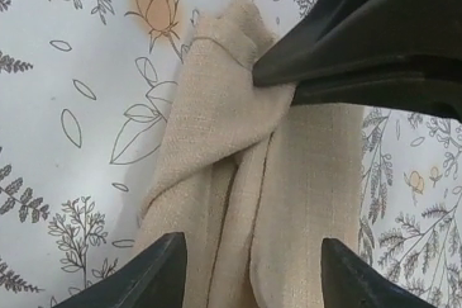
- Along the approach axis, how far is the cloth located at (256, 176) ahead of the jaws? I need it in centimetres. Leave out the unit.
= 3.4
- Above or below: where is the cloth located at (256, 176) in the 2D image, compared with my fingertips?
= above
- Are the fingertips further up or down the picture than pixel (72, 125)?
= down
